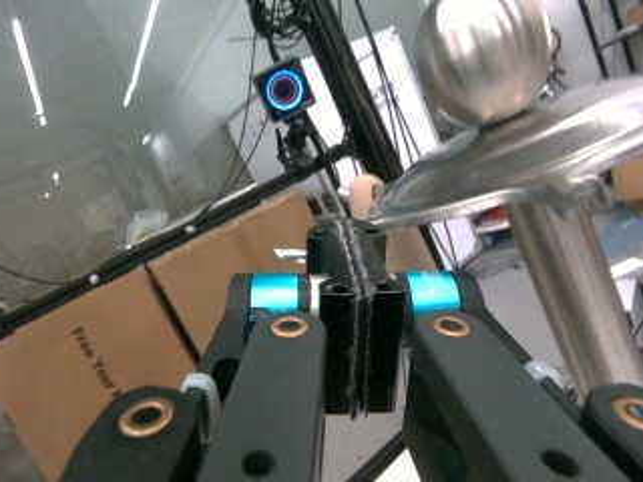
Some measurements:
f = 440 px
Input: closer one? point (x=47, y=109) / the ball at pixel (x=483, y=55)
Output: The ball at pixel (x=483, y=55)
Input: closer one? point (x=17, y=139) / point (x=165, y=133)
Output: Point (x=17, y=139)
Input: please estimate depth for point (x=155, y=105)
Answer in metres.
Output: 2.70 m
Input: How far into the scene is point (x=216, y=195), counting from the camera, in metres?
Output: 2.88 m
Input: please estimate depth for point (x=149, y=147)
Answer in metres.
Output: 2.68 m
